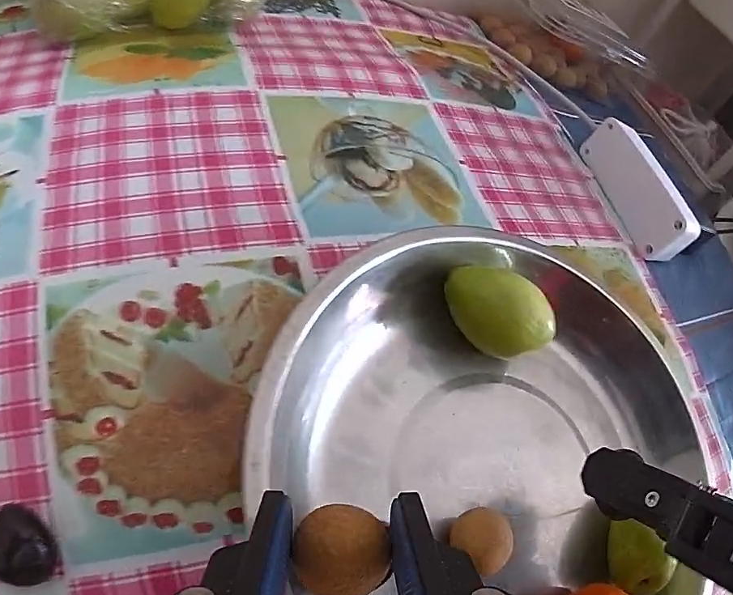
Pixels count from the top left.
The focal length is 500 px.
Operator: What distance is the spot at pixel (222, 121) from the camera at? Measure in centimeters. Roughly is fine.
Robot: 26cm
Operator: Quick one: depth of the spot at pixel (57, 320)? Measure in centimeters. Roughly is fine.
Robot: 17cm
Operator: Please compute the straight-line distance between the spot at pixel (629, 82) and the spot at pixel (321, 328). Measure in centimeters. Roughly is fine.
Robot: 61cm
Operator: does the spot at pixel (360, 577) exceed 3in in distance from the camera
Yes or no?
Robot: Yes
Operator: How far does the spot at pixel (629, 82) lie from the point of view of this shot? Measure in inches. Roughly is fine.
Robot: 22in
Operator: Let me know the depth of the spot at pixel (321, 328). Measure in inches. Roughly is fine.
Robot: 7in
